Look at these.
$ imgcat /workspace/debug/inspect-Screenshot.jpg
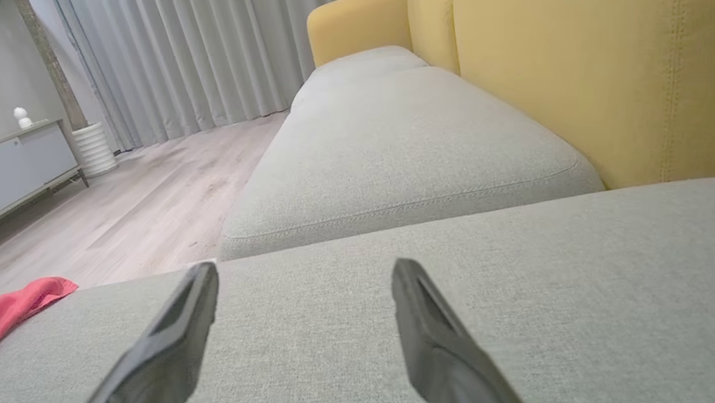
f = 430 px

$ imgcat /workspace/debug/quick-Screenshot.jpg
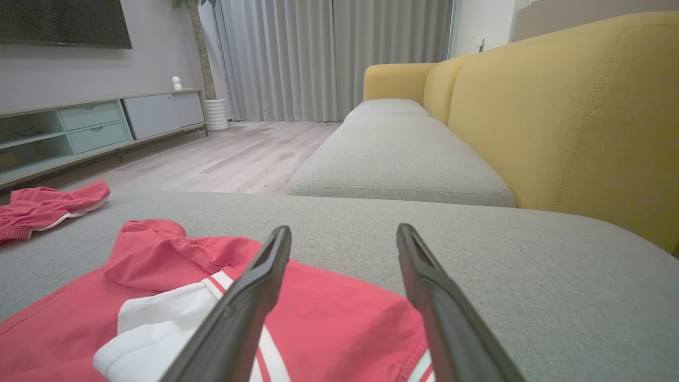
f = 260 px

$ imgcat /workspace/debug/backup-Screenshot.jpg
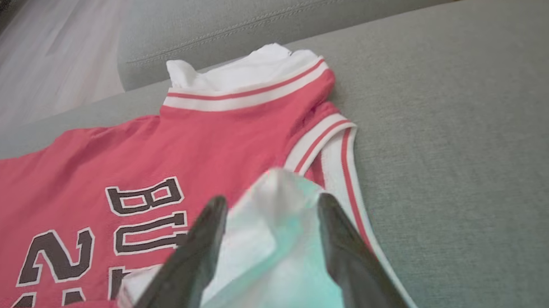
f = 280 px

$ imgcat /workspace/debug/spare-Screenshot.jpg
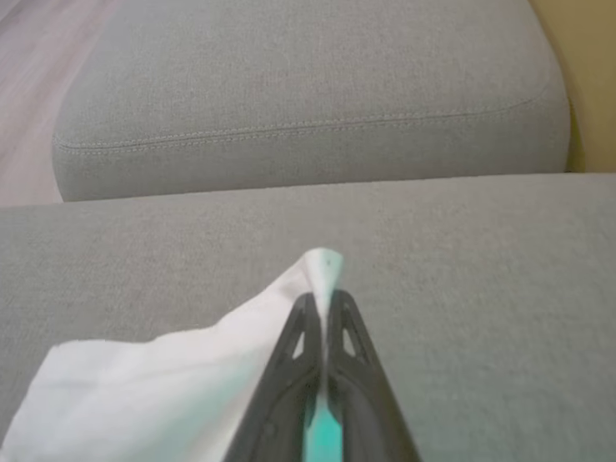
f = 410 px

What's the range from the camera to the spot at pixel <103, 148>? Looking through the camera, the spot at pixel <103, 148> is about 0.44 m away.
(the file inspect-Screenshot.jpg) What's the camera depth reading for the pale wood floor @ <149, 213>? The distance from the camera to the pale wood floor @ <149, 213> is 1.94 m.
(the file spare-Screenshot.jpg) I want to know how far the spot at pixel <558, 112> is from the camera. The camera sees the spot at pixel <558, 112> at a depth of 0.39 m.
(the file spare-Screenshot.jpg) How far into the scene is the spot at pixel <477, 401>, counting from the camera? The spot at pixel <477, 401> has a depth from the camera of 0.18 m.
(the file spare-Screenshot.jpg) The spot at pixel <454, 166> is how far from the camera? The depth of the spot at pixel <454, 166> is 0.40 m.
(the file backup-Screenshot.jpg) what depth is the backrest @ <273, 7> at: Relative to the camera, the backrest @ <273, 7> sits at a depth of 0.42 m.
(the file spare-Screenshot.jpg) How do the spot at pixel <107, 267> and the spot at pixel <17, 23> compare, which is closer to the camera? The nearer to the camera, of the spot at pixel <107, 267> and the spot at pixel <17, 23>, is the spot at pixel <107, 267>.
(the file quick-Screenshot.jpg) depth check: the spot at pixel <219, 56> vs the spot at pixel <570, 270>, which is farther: Measured from the camera, the farther of the spot at pixel <219, 56> and the spot at pixel <570, 270> is the spot at pixel <219, 56>.
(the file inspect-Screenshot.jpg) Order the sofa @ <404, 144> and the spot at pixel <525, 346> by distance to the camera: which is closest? Checking the sofa @ <404, 144> against the spot at pixel <525, 346>, the one with less depth is the spot at pixel <525, 346>.
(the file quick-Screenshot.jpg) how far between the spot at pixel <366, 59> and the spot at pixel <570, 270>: The estimated distance from the spot at pixel <570, 270> to the spot at pixel <366, 59> is 3.58 m.
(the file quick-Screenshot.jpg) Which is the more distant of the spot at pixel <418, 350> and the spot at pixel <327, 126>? Of the pair the spot at pixel <418, 350> and the spot at pixel <327, 126>, the one farther out is the spot at pixel <327, 126>.
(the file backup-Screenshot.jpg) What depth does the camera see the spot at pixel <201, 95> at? The estimated depth of the spot at pixel <201, 95> from the camera is 0.26 m.
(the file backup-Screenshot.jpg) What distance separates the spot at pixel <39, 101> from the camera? Relative to the camera, the spot at pixel <39, 101> sits at a depth of 1.22 m.
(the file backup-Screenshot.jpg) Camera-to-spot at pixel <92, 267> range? The camera's distance to the spot at pixel <92, 267> comes out to 0.19 m.
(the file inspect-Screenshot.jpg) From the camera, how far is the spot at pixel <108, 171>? The camera sees the spot at pixel <108, 171> at a depth of 3.15 m.
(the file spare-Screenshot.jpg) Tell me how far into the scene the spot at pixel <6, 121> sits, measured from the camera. As far as I can tell, the spot at pixel <6, 121> is 1.17 m from the camera.
